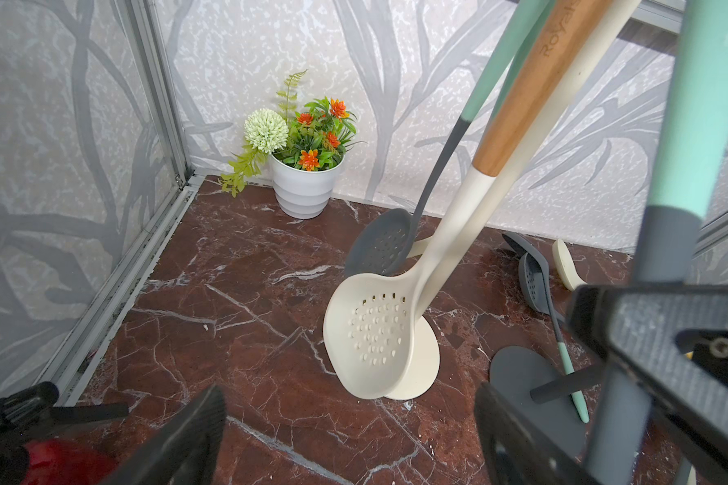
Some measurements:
I'd like the distance from the camera to the cream skimmer located at [368, 334]. No need to be exact.
27 cm or so.

If the gripper were to line up with the cream skimmer located at [368, 334], would it shift left or right?
Going by the photo, right.

